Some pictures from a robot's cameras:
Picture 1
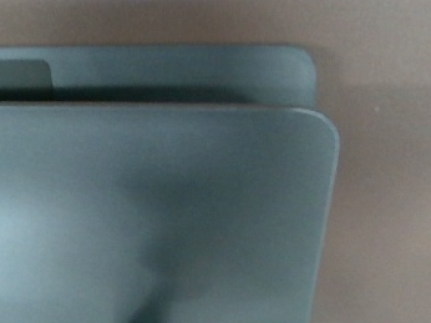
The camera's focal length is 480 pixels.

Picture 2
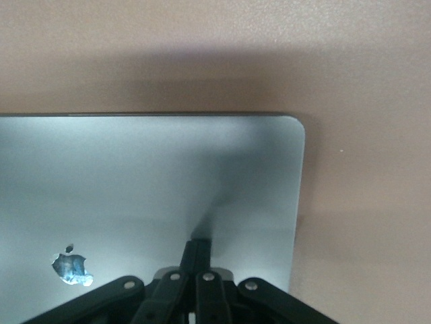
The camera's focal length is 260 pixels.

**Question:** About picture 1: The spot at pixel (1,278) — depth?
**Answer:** Approx. 15.3 centimeters

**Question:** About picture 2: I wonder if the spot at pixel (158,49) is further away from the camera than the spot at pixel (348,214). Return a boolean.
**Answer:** False

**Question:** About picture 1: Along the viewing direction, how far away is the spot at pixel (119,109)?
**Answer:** Approx. 13.1 centimeters

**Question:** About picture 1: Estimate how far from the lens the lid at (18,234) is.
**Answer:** Approx. 14.6 centimeters

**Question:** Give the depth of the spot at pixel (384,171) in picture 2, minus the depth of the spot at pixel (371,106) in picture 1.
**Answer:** -2.5 centimeters

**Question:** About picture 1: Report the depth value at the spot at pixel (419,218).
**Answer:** Approx. 17.4 centimeters

